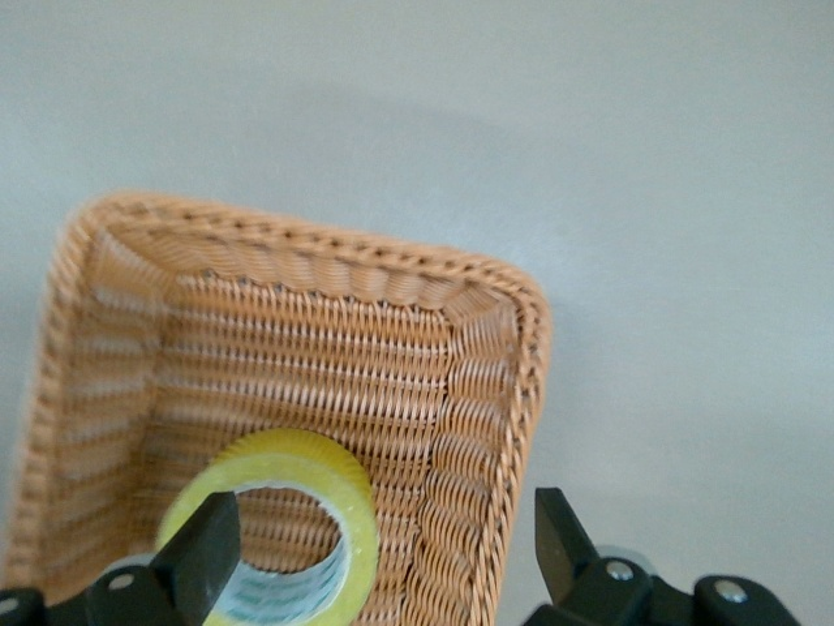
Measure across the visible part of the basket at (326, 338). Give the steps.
Actual size ≈ 24.1 cm
Edge pixels: (33, 386), (525, 467)
Size in the image = √((525 - 33)² + (467 - 386)²) = 499 px
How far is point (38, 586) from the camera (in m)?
0.246
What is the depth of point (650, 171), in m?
0.325
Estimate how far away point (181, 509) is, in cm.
25.7
